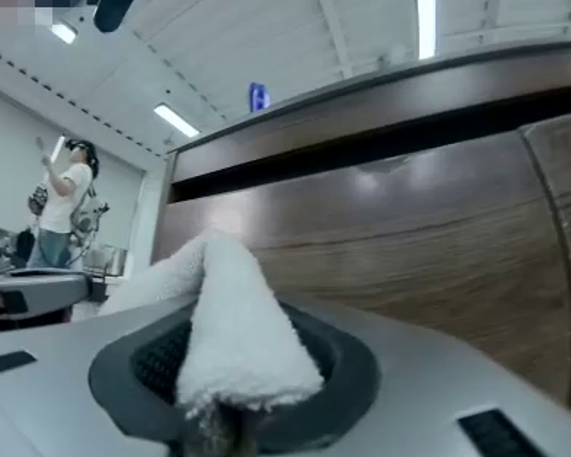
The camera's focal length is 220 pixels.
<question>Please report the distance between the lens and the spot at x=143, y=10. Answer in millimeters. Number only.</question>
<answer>1218</answer>
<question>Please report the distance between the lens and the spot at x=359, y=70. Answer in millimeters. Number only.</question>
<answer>2380</answer>
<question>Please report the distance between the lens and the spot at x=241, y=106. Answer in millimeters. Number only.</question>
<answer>2875</answer>
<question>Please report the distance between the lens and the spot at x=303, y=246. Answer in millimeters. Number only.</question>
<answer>203</answer>
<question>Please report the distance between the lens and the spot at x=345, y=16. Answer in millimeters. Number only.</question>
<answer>1652</answer>
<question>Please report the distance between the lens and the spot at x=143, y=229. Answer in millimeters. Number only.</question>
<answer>3921</answer>
